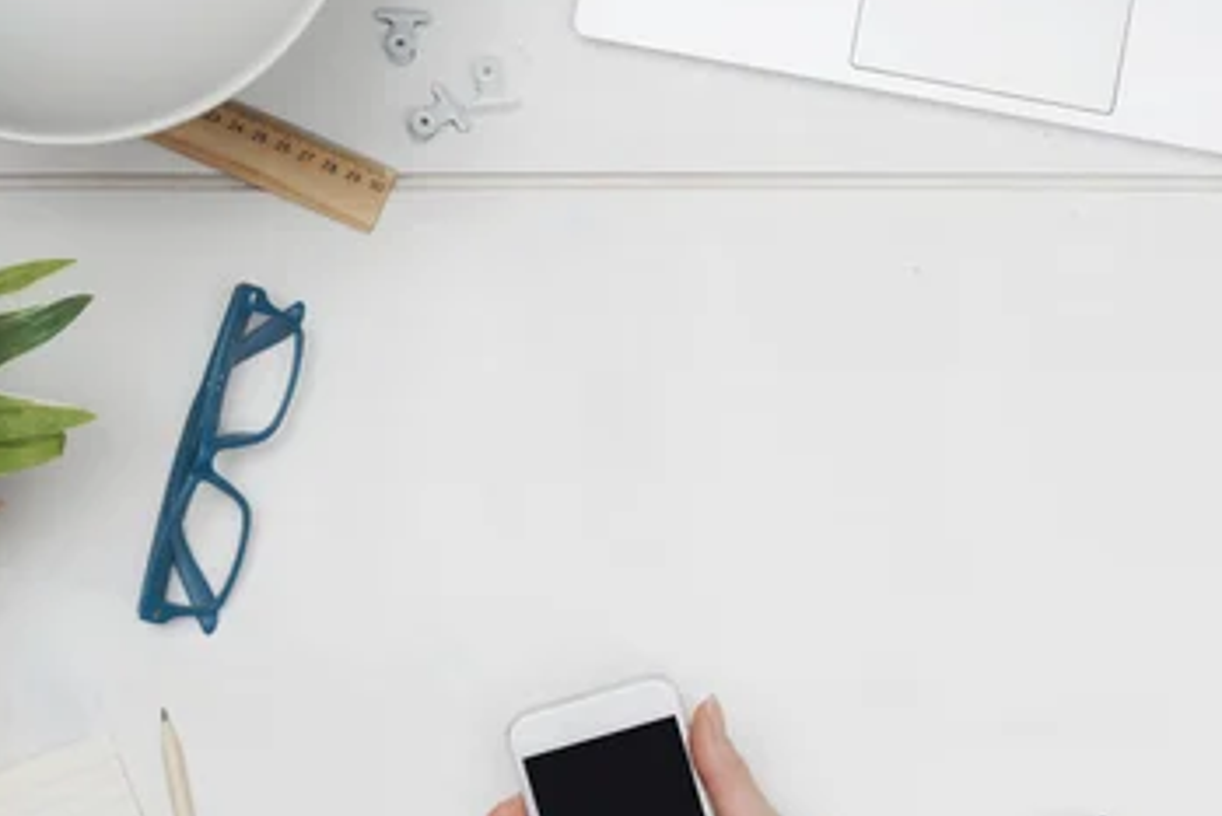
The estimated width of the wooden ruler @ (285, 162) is 27 millimeters.
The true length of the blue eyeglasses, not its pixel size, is 135 millimeters.
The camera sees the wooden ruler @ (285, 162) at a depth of 1013 millimeters.
